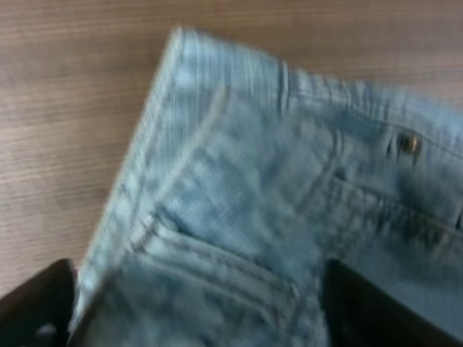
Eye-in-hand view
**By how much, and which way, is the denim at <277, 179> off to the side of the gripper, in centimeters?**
right 2.7

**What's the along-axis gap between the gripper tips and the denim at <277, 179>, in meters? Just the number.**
0.036

